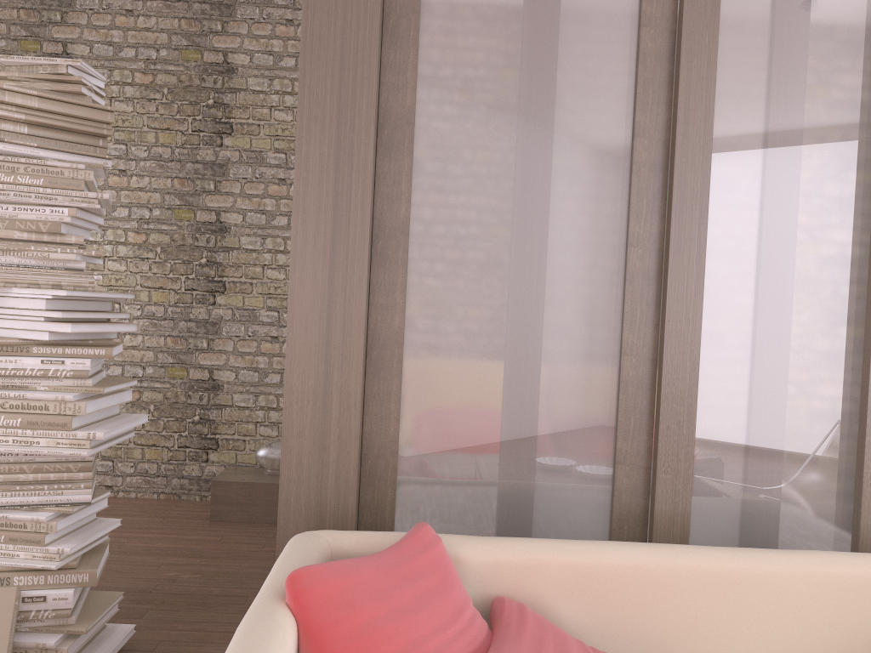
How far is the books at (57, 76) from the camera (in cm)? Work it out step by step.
Endpoints: (0, 68), (103, 82)
Real size ≈ 36.4 cm
Apparent size = √((103 - 0)² + (82 - 68)²) = 104 px
Focal length ≈ 750 px
Depth = focal length × real size / apparent size = 750 × 36.4 / 104 = 262.5 cm
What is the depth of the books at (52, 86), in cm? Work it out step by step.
Endpoints: (0, 78), (103, 92)
Real size ≈ 36.5 cm
Apparent size = √((103 - 0)² + (92 - 78)²) = 104 px
Depth = focal length × real size / apparent size = 750 × 36.5 / 104 = 263.2 cm
